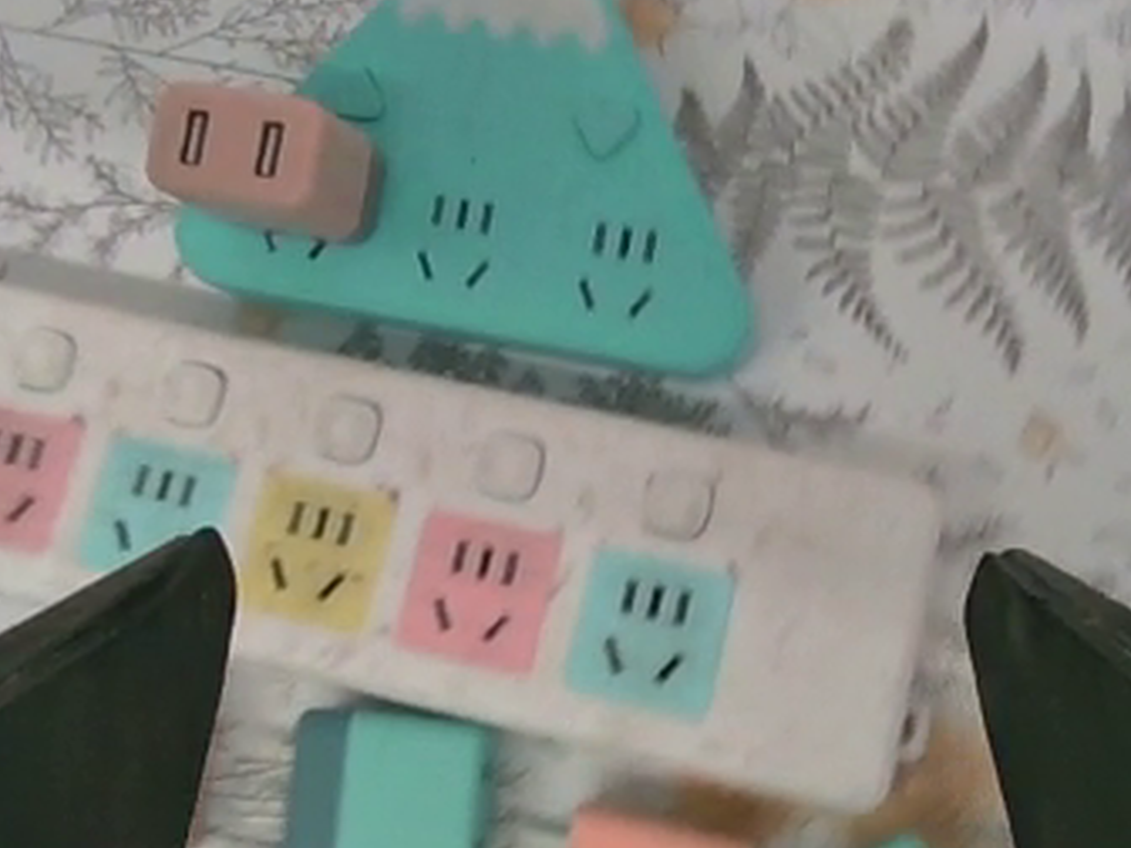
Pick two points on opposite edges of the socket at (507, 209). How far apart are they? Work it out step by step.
Real size ≈ 12.4 cm
Edges: (336, 45), (681, 376)
Apparent size = √((681 - 336)² + (376 - 45)²) = 478 px
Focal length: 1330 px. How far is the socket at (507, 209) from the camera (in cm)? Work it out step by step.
Distance from the camera = focal length × real size / apparent size = 1330 × 12.4 / 478 = 34.5 cm
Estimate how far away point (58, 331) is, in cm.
33.9
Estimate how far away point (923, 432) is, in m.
0.345
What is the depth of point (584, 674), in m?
0.308
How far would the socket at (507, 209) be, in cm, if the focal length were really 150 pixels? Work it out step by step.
Distance from the camera = focal length × real size / apparent size = 150 × 12.4 / 478 = 3.9 cm
